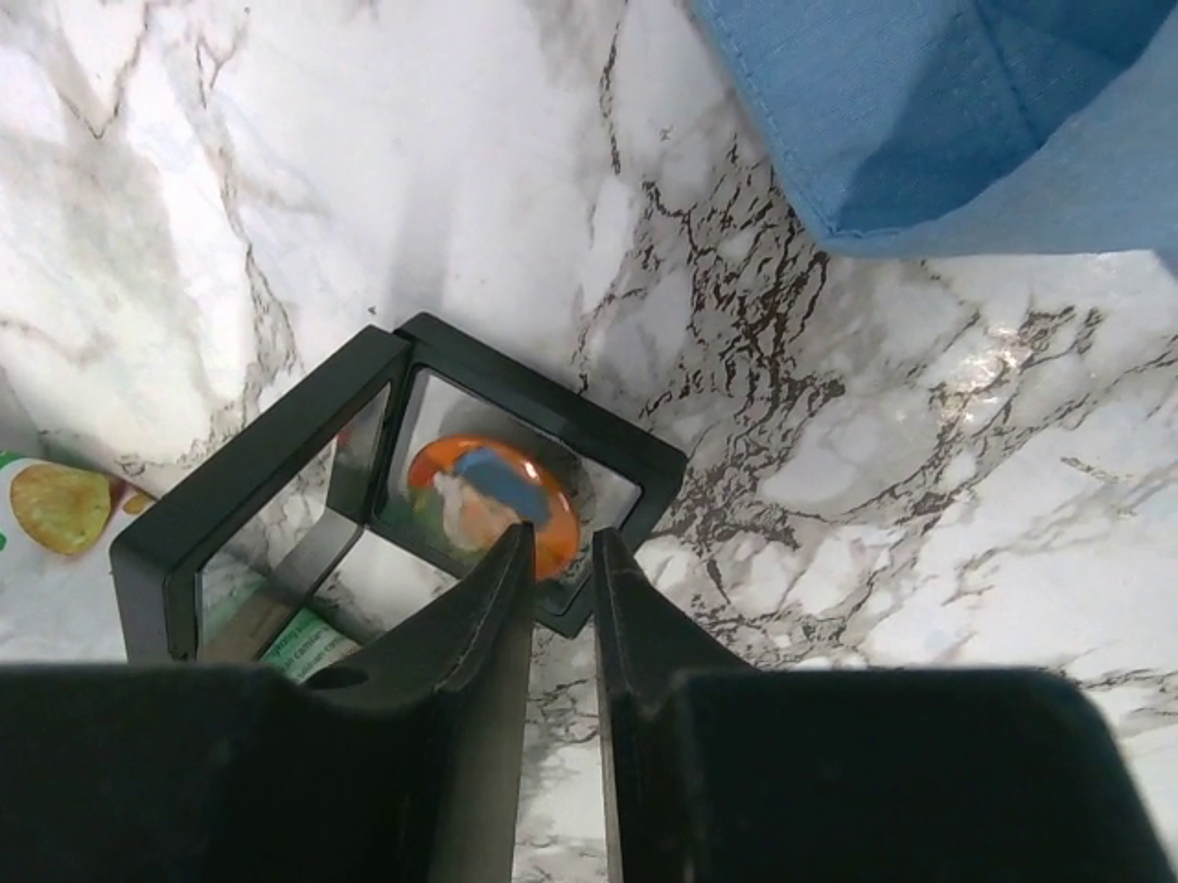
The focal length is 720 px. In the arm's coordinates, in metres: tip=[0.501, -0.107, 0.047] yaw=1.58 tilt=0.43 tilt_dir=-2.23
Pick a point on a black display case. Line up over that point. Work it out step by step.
Black display case: pixel (260, 462)
Spot straight below the gripper: (592, 490)
Error right in the image ~ -0.040 m
Error up in the image ~ 0.032 m
Image right, in the arm's axes = (cos(yaw), sin(yaw)) = (cos(1.58), sin(1.58)) = (-0.009, 1.000)
Image up, in the arm's axes = (-sin(yaw), cos(yaw)) = (-1.000, -0.009)
Move = error right * image right + error up * image up = -0.040 * (-0.009, 1.000) + 0.032 * (-1.000, -0.009) = (-0.032, -0.040) m
Goal = tip + move = (0.501, -0.107) + (-0.032, -0.040) = (0.469, -0.147) m
Distance to move = sqrt((-0.032)**2 + (-0.040)**2) = 0.051 m
Lined up before moving (within 0.02 m)? 0.051 >= 0.02, so no
